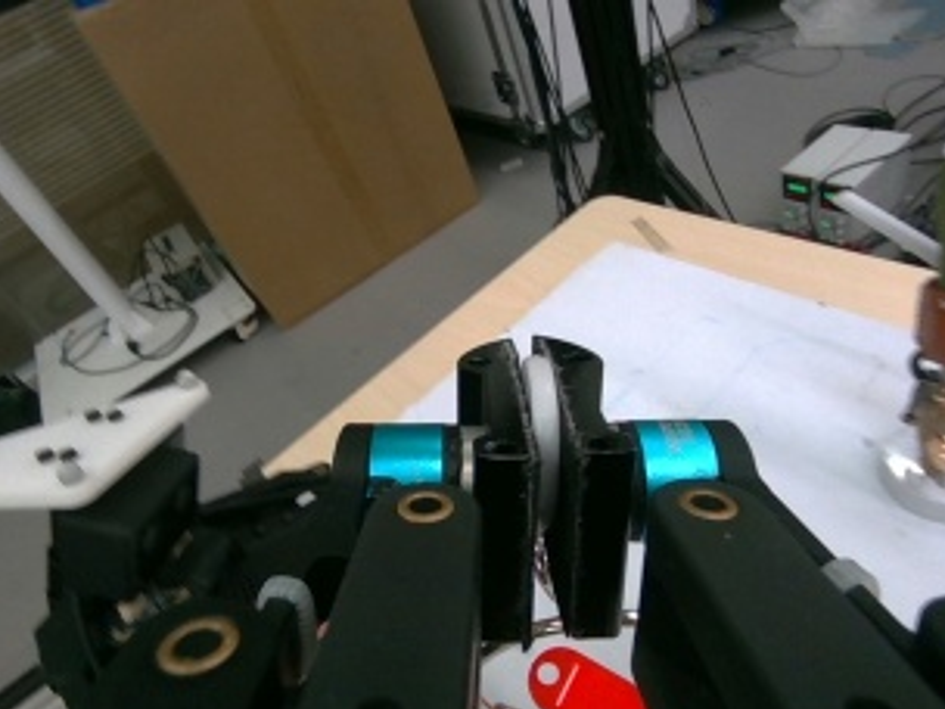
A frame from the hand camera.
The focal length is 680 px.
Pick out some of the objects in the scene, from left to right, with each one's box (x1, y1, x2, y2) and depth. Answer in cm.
- brown cardboard sheet: [78, 0, 476, 323], 172.5 cm
- white power supply box: [777, 124, 911, 249], 134.3 cm

